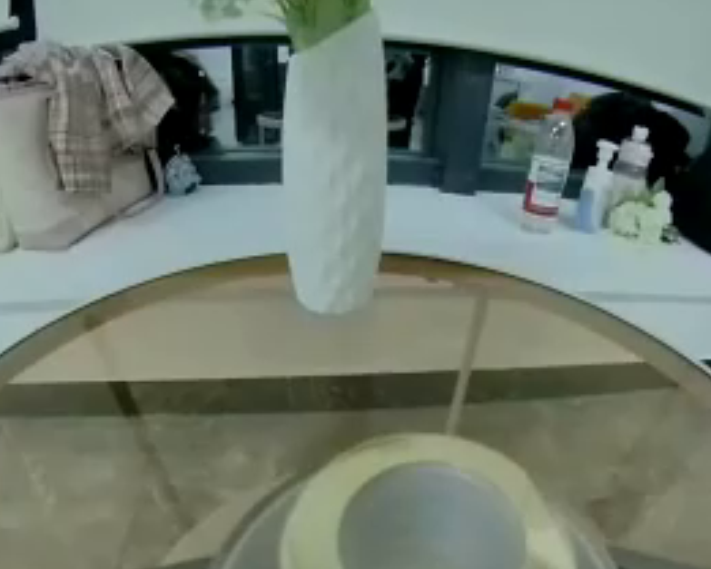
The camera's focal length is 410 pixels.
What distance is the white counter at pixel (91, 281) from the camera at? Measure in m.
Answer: 0.668m
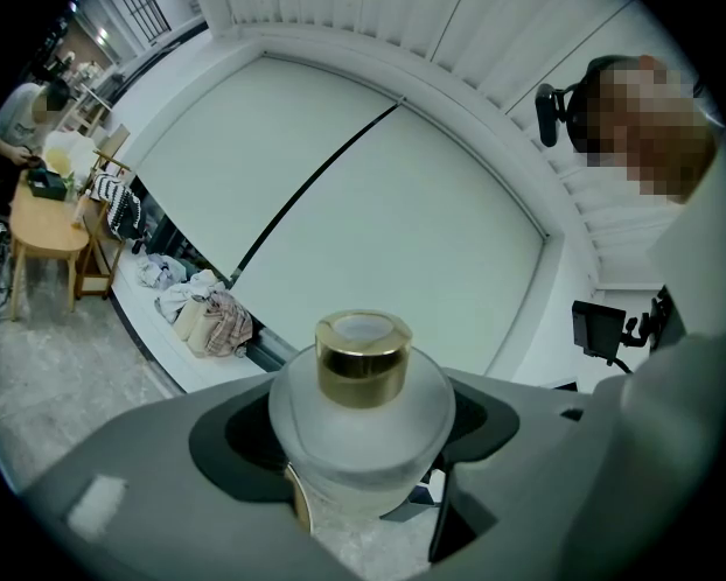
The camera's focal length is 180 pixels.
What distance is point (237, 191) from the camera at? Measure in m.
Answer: 0.900m
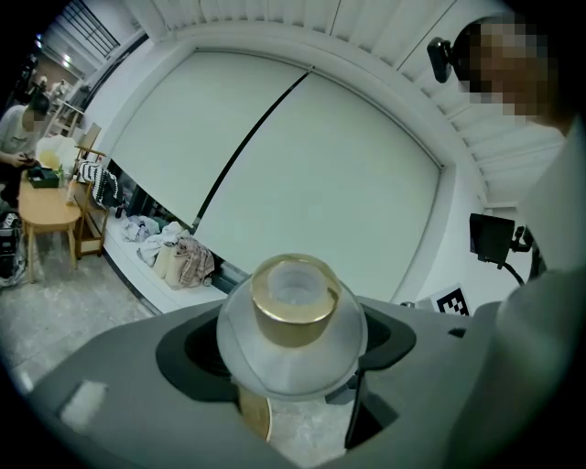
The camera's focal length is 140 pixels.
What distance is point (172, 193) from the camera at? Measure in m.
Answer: 0.908m
